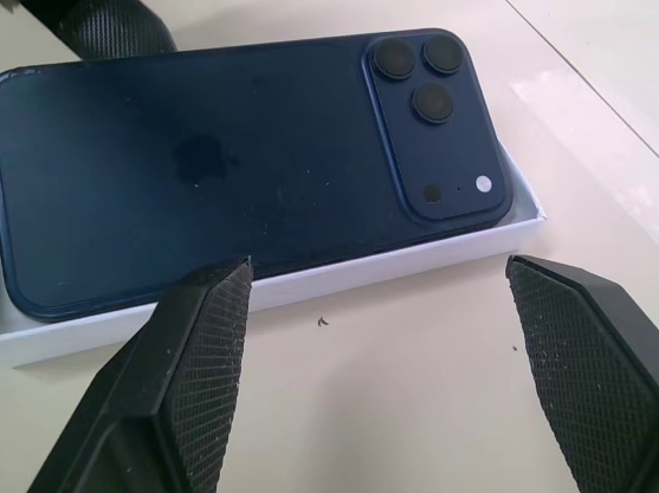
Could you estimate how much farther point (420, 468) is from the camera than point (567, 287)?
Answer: 2.2 inches
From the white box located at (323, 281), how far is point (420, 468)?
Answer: 2.4 inches
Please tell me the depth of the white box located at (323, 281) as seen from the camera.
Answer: 5.9 inches
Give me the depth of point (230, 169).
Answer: 5.7 inches
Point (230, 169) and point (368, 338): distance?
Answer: 2.7 inches
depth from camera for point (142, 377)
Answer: 2.4 inches
